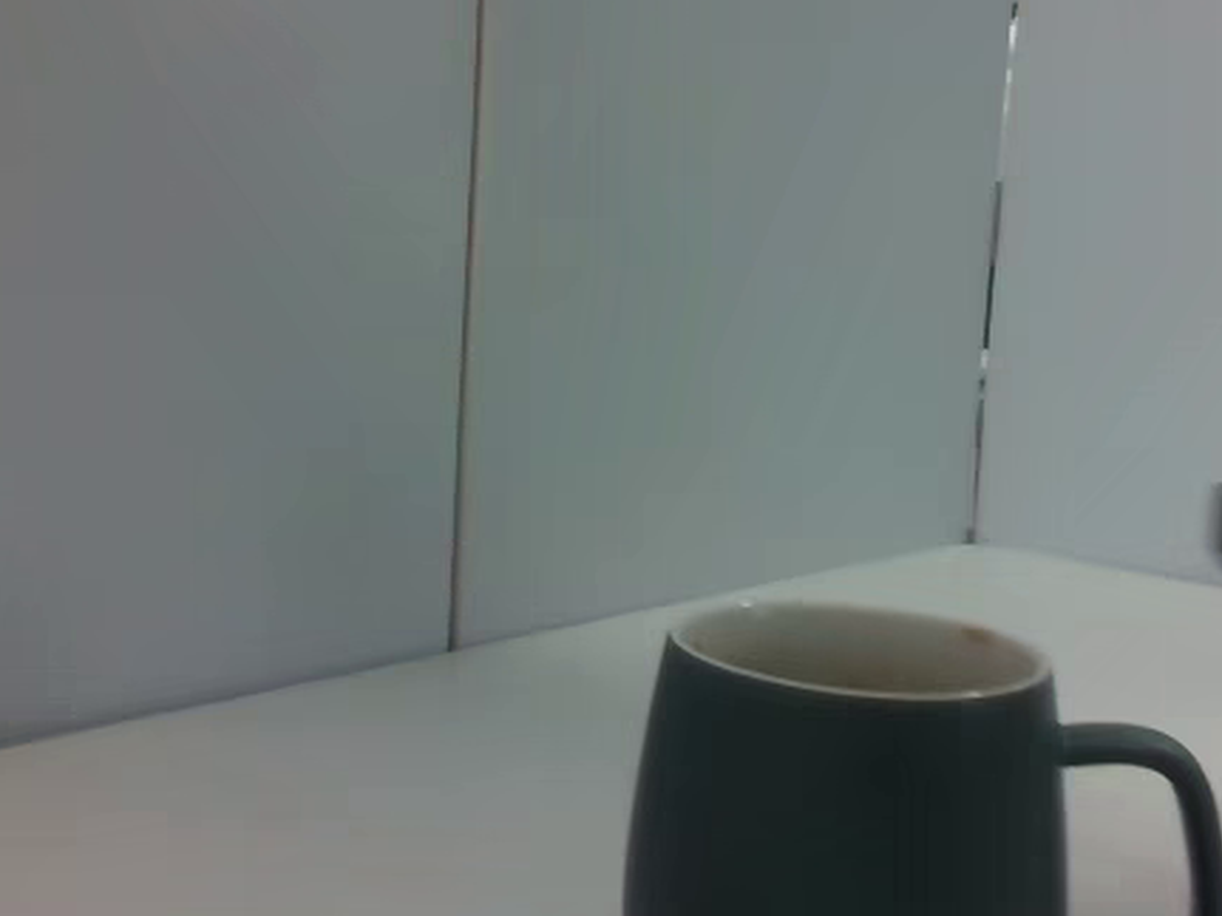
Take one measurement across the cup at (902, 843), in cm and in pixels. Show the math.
True size ≈ 12.0 cm
Edges: (630, 843), (1220, 843)
Size in the image = 1220 − 630 = 590 px
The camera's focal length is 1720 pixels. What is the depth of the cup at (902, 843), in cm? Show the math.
Distance from the camera = focal length × true size / size in the image = 1720 × 12.0 / 590 = 35.0 cm
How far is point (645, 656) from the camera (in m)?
0.69
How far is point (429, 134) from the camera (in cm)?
62.5
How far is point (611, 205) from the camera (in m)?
0.70
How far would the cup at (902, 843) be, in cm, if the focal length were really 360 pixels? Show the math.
Distance from the camera = focal length × true size / size in the image = 360 × 12.0 / 590 = 7.3 cm
